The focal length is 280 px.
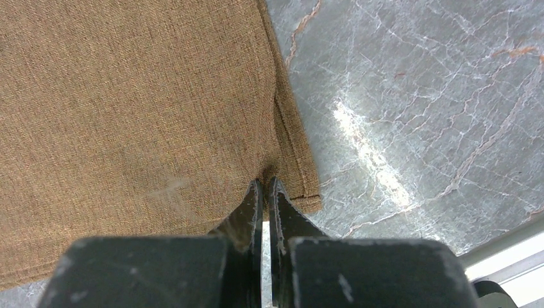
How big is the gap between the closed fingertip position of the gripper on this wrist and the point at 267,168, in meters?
0.01

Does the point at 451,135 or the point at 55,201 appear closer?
the point at 451,135

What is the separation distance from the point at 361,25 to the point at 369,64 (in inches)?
0.78

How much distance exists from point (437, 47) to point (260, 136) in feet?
0.34

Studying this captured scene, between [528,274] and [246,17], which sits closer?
[246,17]

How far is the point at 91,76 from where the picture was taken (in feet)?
0.52

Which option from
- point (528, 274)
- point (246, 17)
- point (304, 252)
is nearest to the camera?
point (304, 252)

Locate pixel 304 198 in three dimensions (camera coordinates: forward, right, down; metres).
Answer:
(0.167, 0.020, 0.026)

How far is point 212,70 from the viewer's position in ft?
0.50

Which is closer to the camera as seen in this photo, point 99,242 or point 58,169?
point 99,242

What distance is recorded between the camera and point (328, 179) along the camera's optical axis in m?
0.16

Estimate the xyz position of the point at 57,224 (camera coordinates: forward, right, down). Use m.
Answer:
(0.186, -0.144, 0.047)

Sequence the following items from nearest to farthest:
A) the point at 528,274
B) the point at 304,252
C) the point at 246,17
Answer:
the point at 304,252 → the point at 246,17 → the point at 528,274

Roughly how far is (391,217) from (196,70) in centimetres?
14.2

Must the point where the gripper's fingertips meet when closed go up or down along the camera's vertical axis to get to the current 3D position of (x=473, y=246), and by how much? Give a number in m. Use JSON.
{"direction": "down", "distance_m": 0.038}

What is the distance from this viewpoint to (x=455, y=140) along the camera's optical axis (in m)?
0.15

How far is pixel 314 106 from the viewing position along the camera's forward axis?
15.3 centimetres

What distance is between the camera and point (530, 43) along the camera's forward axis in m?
0.13

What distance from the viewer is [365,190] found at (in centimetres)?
16.3

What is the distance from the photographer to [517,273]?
16.6cm

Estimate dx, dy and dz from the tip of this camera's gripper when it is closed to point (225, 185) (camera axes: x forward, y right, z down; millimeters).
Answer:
(20, -26, 2)

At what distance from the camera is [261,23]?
145 mm

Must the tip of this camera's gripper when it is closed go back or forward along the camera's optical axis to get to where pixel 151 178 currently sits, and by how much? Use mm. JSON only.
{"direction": "forward", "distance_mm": 23}

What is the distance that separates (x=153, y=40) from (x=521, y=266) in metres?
0.25

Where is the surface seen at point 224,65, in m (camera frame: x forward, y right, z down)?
(0.152, -0.025, -0.049)

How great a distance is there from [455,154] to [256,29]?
12.8 centimetres

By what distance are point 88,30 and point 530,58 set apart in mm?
231
